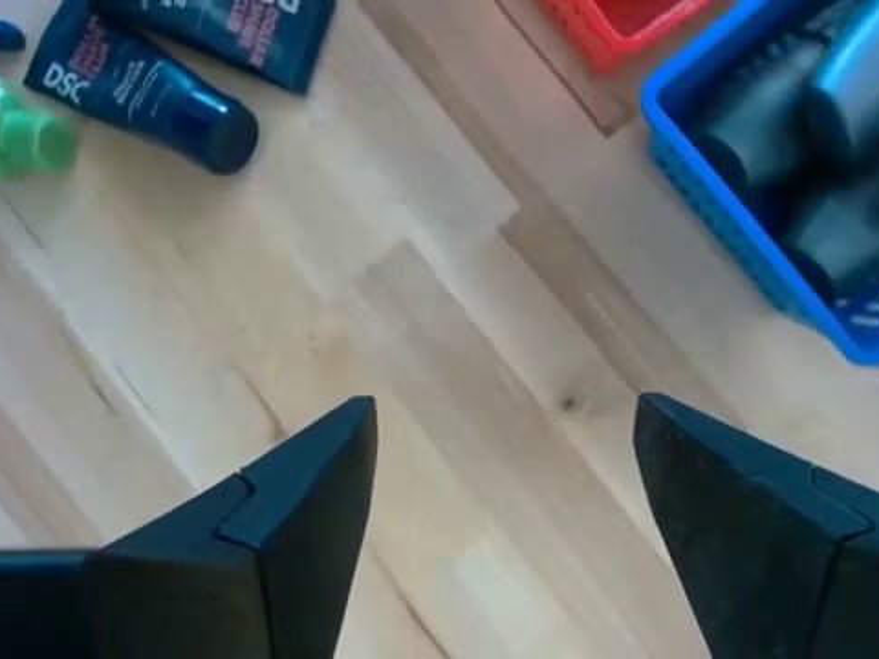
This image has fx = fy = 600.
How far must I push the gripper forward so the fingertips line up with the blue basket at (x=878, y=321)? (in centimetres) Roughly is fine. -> About 9 centimetres along the axis.
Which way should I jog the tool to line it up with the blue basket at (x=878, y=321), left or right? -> From what I can see, right.
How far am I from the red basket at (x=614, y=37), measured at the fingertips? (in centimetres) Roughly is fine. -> It measures 14 centimetres.
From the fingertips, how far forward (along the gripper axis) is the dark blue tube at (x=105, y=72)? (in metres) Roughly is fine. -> Estimated 0.16 metres.
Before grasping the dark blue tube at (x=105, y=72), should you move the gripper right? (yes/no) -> no
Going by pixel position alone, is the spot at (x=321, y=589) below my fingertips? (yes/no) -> Yes.
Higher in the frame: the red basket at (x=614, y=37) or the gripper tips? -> In the frame, the red basket at (x=614, y=37) appears higher than the gripper tips.
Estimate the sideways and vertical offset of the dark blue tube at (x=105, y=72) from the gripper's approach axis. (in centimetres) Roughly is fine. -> Shift 15 centimetres left and 7 centimetres up.
